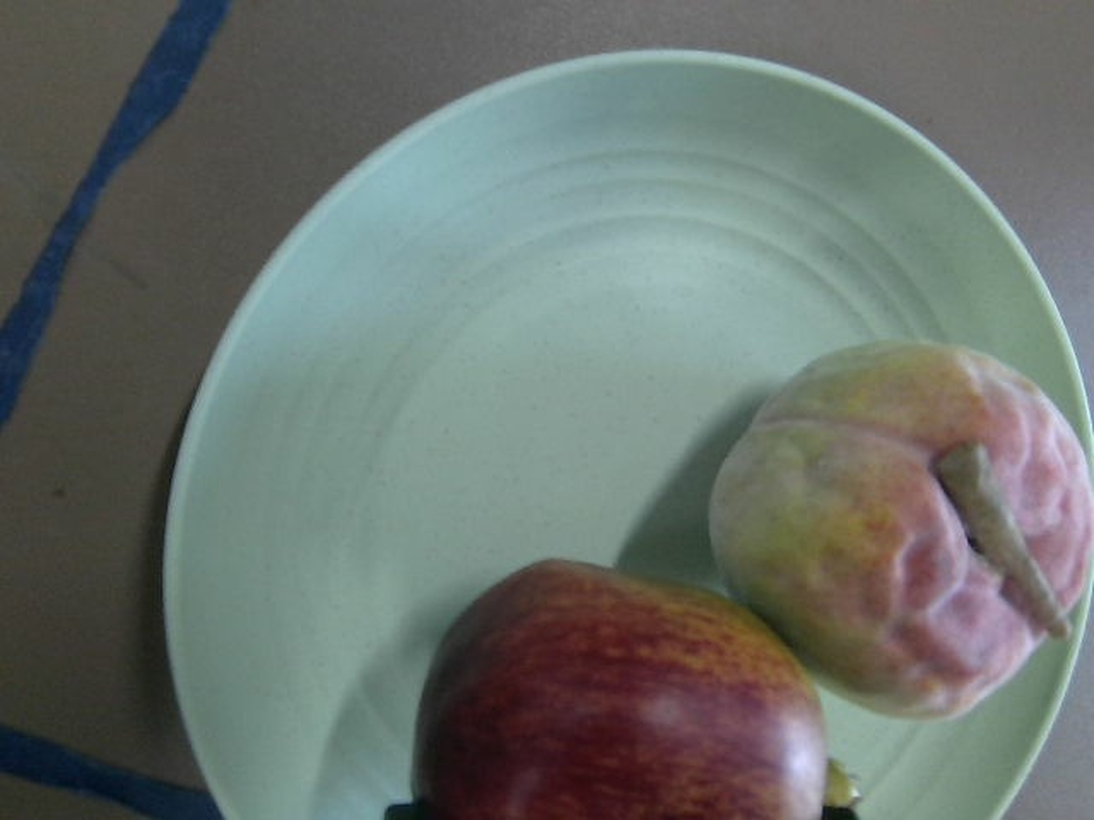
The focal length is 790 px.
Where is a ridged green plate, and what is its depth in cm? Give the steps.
Position in the image: (499, 363)
Edge pixels: (166, 594), (960, 172)
Apparent span = sqrt((960 - 166)^2 + (594 - 172)^2) = 899 px
Actual span ≈ 20.3 cm
Distance = focal length * actual span / apparent span = 790 * 20.3 / 899 = 17.8 cm
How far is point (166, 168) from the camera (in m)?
0.173
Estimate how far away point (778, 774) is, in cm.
13.0
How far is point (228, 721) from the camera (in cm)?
16.2
